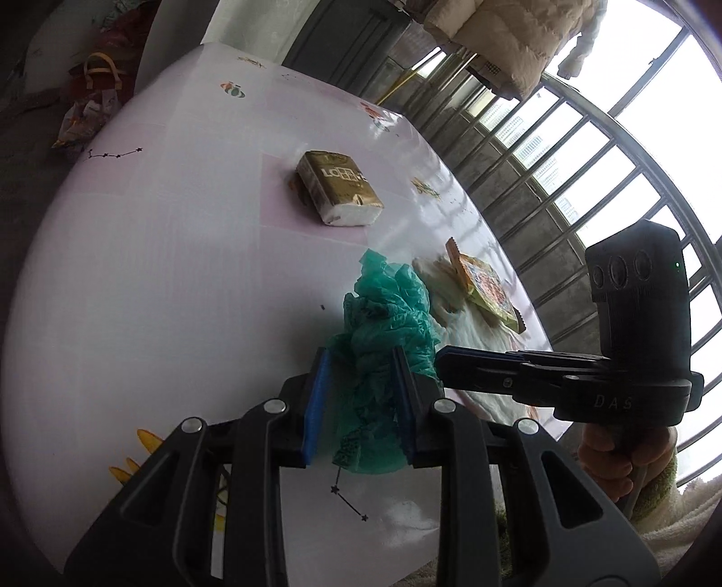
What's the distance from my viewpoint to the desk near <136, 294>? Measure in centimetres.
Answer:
The desk near <136, 294> sits about 10.9 cm away.
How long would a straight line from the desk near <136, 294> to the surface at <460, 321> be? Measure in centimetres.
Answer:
Somewhere around 22.8 cm.
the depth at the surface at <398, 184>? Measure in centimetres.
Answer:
Depth: 35.6 cm.
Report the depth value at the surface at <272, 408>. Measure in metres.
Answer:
It's 0.076 m away.
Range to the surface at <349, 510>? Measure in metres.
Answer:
About 0.110 m from the camera.
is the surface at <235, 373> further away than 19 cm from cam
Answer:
No.
